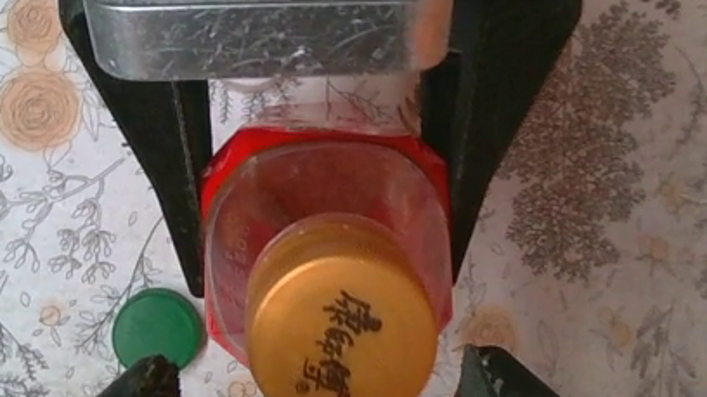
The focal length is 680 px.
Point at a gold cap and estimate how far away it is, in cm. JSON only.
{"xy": [342, 323], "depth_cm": 10.0}
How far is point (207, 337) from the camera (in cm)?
31.7
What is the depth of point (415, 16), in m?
0.072
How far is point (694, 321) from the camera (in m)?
0.338
